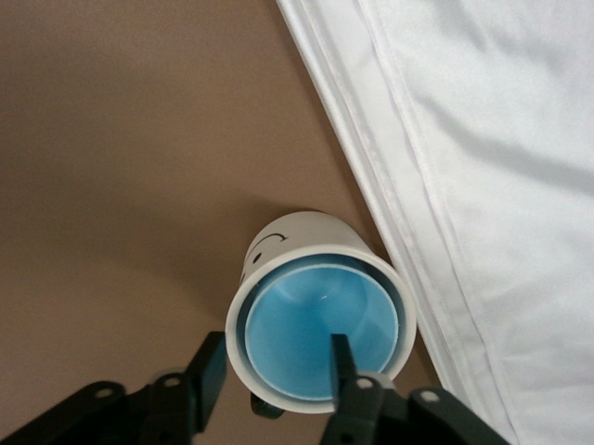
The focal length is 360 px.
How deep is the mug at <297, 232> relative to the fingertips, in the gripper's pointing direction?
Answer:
3.9 centimetres forward.
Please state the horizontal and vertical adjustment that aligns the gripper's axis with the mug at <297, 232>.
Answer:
0.9 centimetres right, then 5.6 centimetres up.
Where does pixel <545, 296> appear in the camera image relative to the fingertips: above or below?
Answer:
Above.
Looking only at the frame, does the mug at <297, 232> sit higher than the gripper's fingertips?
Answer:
Yes.
